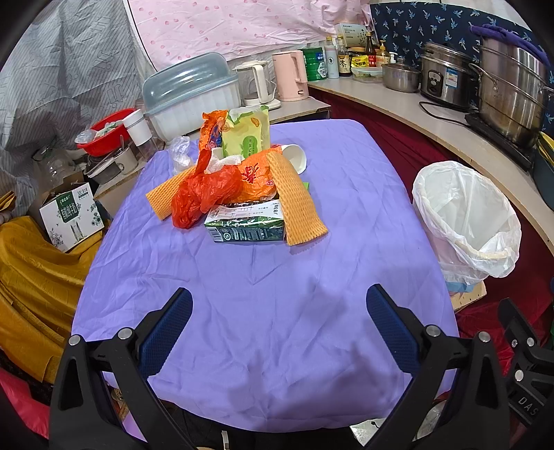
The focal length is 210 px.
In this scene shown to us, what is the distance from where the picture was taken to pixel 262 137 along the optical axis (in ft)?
1.143

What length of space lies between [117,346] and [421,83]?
105.7cm

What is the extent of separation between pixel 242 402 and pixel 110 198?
886 millimetres

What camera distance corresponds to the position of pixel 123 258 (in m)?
0.340

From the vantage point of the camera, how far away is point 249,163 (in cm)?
34.0

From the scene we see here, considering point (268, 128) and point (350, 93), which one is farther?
point (350, 93)

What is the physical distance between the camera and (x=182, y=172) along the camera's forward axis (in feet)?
1.255

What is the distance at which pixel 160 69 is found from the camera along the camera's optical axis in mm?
654

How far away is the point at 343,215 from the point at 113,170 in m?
0.880

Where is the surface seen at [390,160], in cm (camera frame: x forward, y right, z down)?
(71.1, 43.4, -24.9)

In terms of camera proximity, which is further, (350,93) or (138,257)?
(350,93)

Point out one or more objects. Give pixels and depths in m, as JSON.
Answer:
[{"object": "purple bench", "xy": [270, 312], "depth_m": 0.245}, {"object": "worktop", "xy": [312, 294], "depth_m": 0.254}]

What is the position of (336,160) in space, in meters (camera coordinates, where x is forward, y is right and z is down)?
(0.435, 0.126, -0.139)

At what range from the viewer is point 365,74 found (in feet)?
2.425

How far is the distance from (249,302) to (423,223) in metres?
0.302

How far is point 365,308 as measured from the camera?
229 mm

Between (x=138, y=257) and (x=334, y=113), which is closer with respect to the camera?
(x=138, y=257)

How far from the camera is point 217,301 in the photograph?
0.863 feet
